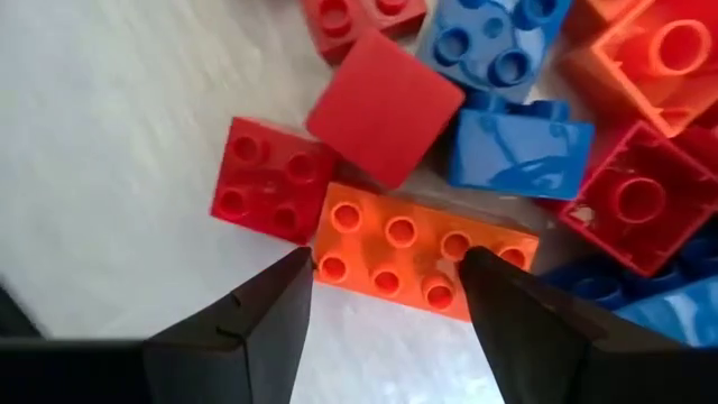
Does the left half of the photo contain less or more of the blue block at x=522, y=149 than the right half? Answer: Less
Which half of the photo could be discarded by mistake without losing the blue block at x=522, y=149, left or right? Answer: Left
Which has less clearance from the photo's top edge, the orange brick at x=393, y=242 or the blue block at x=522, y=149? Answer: The blue block
